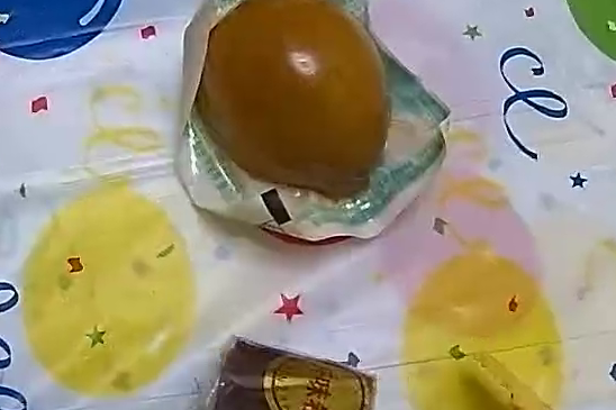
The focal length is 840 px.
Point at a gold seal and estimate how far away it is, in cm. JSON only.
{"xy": [314, 399], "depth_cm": 14.6}
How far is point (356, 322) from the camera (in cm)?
17.9
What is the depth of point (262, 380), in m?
0.147
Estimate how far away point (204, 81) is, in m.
0.171
